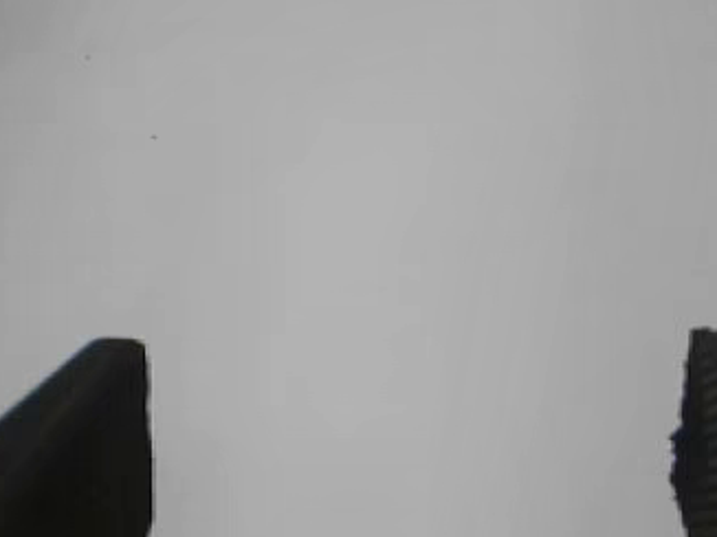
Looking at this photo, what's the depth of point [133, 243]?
approximately 42.1 centimetres

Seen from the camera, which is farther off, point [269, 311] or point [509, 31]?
point [509, 31]

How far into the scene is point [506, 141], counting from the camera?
approximately 43.7 centimetres

